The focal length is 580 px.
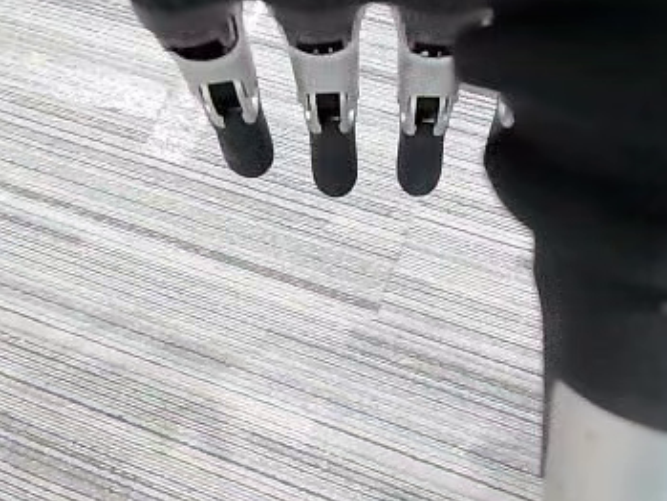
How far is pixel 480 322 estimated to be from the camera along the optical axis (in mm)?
555

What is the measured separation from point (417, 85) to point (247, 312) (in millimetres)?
465

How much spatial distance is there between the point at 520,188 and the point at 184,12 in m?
0.06

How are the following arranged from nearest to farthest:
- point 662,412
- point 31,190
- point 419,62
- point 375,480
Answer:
point 662,412
point 419,62
point 375,480
point 31,190

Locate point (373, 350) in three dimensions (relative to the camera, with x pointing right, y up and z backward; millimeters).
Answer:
(40, -100, -563)

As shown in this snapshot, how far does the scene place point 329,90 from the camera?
171mm

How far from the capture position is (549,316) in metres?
0.07

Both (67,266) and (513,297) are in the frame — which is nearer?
(513,297)

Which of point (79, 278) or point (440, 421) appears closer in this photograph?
point (440, 421)

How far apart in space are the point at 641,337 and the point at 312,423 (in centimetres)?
51.7

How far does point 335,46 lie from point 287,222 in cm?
48.5

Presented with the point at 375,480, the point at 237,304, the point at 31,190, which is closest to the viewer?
the point at 375,480

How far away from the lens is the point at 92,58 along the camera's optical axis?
764 millimetres

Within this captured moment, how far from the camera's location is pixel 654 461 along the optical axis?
6.2 centimetres

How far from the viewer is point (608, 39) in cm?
5.0

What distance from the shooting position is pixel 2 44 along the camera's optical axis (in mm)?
795

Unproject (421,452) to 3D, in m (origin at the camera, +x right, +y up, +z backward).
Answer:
(0.082, -0.188, -0.516)

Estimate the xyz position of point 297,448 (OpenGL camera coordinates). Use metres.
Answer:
(-0.035, -0.189, -0.540)

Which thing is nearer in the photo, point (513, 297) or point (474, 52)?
point (474, 52)

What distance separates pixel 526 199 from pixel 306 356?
525mm

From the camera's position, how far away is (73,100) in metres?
0.74

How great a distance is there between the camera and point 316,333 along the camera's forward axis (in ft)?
1.91
